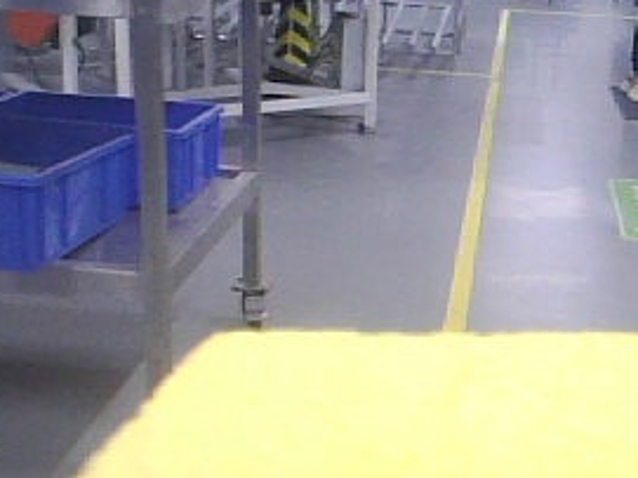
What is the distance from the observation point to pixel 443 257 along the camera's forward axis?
325.6cm

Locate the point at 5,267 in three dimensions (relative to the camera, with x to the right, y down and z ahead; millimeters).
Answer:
(-514, 49, 2002)

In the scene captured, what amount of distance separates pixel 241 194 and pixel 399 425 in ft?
8.240

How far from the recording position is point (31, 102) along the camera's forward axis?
2533 millimetres

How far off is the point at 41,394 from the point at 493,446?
2.417 metres

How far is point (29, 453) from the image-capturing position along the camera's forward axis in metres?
2.176

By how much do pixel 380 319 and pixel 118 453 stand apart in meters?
2.765

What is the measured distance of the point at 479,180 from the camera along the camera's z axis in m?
4.038

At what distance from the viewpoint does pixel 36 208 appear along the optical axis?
6.502 feet

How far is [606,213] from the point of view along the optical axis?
12.184ft

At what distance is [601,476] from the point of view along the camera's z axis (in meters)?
0.073

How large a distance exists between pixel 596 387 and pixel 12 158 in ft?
8.104

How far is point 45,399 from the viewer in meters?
2.385

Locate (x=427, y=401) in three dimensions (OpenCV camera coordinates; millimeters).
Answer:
(8, 12, 85)

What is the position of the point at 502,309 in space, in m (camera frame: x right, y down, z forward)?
(0.458, 0.176, 2.885)

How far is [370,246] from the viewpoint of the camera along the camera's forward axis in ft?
10.926
